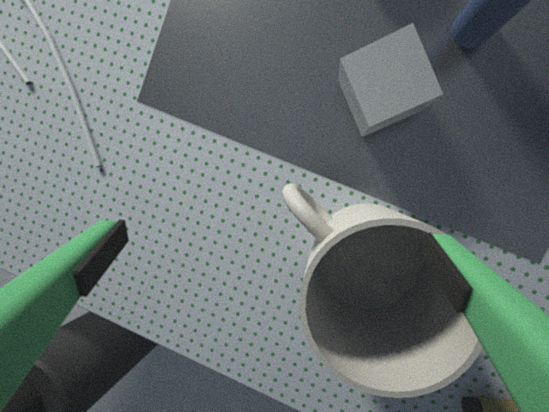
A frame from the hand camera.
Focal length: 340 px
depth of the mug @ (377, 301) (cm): 25.9
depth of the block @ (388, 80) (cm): 20.7
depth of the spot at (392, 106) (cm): 20.7
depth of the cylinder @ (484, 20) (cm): 20.3
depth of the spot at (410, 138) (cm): 25.1
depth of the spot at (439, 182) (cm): 25.0
